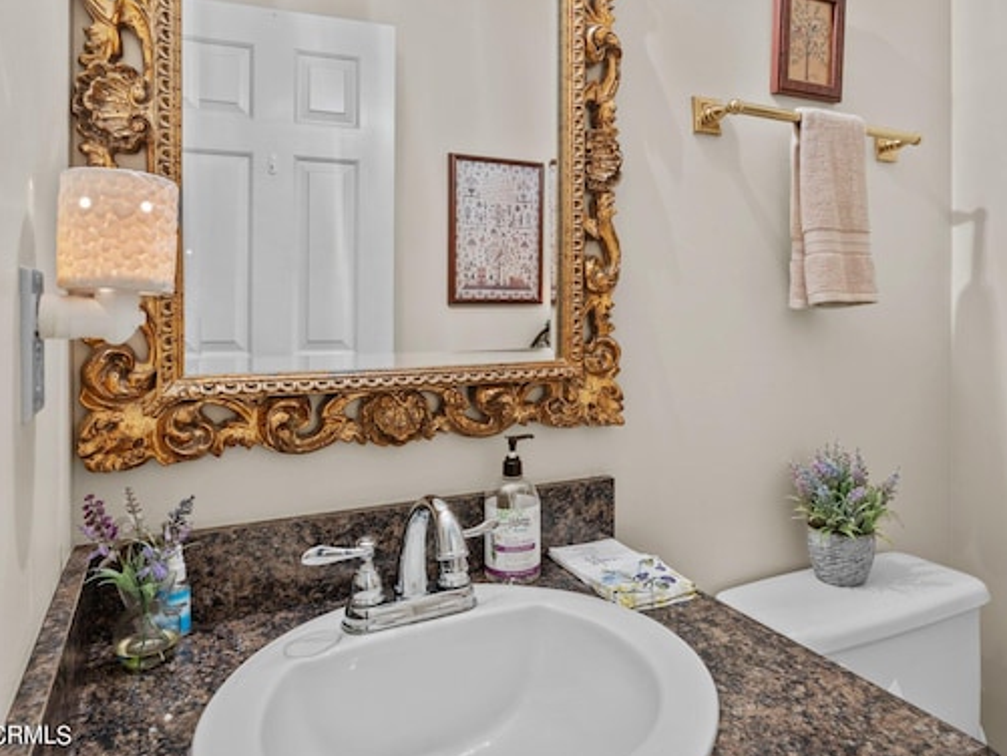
Q1. Need depth of the white hanging towel from the camera.
A1. Approx. 1.40 m

Q2. Tell me which of the toilet tank lid and the clear soap bottle with label is more distant from the lens.
A2. The toilet tank lid

Q3. What's the as-the-crow-flies distance from the white hanging towel seen at column 829, row 214 to the surface at column 557, row 133?
A3. Approx. 0.48 m

Q4. Give me the depth of the surface at column 557, row 133.
A4. Approx. 1.28 m

Q5. What is the distance between the camera and the surface at column 720, row 336?
A5. Approx. 1.44 m

Q6. Camera distance of the surface at column 463, row 33?
A6. Approx. 1.22 m

